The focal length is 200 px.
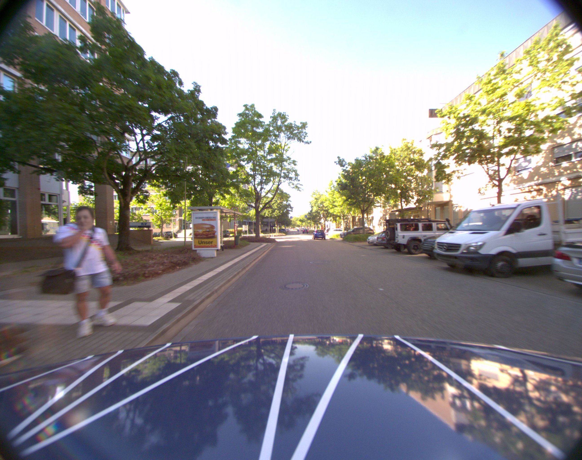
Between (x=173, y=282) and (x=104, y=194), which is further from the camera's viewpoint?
(x=104, y=194)

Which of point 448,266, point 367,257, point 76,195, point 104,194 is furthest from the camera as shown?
point 104,194

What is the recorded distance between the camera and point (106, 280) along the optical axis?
2.89 m

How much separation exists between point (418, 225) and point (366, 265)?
15.5 ft

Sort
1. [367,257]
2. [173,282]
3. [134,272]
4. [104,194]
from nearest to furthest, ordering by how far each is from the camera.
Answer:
1. [134,272]
2. [173,282]
3. [367,257]
4. [104,194]

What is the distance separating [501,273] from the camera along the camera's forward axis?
602cm

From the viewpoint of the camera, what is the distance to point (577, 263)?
14.1 feet

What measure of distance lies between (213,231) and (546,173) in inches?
900

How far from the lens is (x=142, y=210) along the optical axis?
104ft

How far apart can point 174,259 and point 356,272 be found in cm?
751

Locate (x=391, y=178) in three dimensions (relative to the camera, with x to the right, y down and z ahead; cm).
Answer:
(960, -515, 1967)

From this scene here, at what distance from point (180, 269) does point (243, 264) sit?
252 cm

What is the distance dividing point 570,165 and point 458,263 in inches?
606

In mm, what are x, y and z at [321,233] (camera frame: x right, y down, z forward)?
(3921, 104, 27441)

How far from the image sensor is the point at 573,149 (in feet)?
43.5

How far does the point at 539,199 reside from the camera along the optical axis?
1520 centimetres

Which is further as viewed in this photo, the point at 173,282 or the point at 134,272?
the point at 173,282

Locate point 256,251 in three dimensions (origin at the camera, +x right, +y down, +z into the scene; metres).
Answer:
(-2.45, 1.32, 13.91)

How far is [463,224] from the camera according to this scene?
7668mm

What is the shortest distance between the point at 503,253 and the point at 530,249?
2.57 feet

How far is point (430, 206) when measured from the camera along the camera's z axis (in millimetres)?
27041

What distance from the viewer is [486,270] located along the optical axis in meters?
6.11

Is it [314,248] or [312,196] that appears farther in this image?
[312,196]
